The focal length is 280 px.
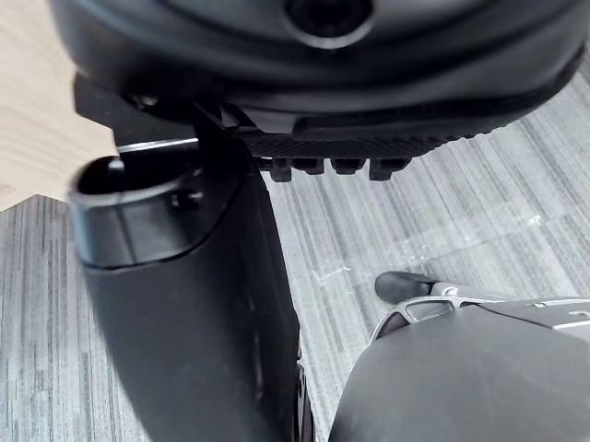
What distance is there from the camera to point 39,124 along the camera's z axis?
12.20 inches

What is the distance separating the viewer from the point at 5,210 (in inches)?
35.47

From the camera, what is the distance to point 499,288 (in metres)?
0.508

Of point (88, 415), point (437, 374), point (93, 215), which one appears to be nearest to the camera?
point (93, 215)

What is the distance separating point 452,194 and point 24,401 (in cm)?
119.2

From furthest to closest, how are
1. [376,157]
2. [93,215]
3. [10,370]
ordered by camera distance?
[10,370] → [376,157] → [93,215]

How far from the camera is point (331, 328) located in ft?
1.855

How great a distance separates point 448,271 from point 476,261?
53 millimetres

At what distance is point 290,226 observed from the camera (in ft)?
2.090

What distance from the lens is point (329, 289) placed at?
1.915 ft

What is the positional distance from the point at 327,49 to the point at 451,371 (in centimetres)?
11.8

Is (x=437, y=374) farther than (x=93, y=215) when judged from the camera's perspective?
Yes

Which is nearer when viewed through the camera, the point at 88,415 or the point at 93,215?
the point at 93,215

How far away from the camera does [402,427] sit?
8.0 centimetres

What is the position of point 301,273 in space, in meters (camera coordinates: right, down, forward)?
(0.001, 0.103, 0.606)

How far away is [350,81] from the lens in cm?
5.1

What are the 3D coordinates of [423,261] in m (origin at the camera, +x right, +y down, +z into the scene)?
(0.243, 0.069, 0.551)

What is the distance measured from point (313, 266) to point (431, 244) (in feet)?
0.799

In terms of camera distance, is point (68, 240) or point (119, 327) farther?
point (68, 240)

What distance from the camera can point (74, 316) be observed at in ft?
2.400

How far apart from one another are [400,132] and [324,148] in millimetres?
21

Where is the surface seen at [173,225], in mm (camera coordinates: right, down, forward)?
(-22, 0, 48)

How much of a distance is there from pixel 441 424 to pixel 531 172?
637 millimetres
